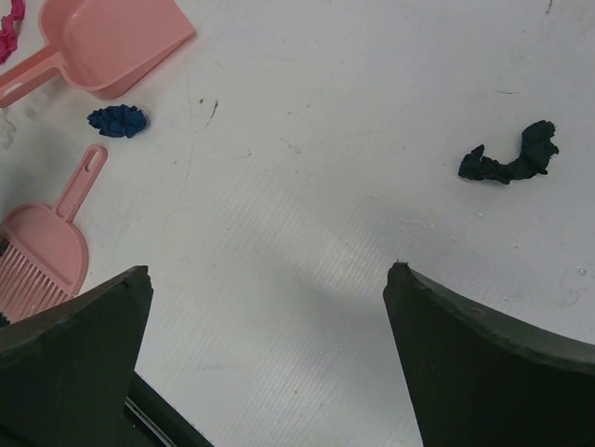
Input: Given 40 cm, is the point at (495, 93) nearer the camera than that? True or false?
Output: true
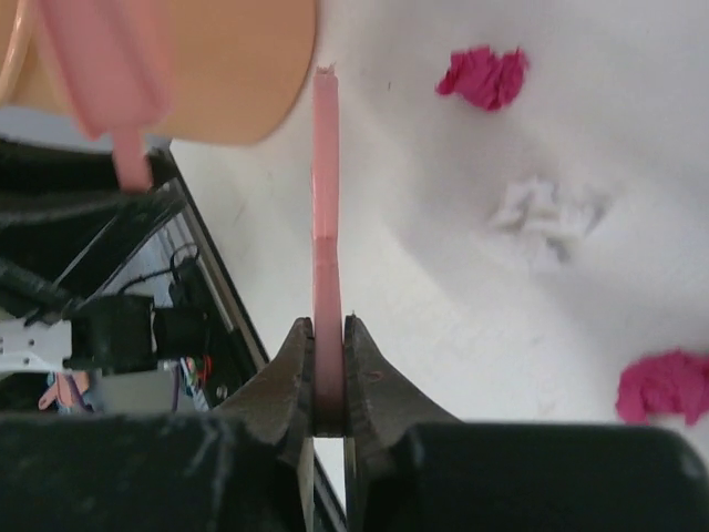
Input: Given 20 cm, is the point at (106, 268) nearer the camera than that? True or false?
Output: false
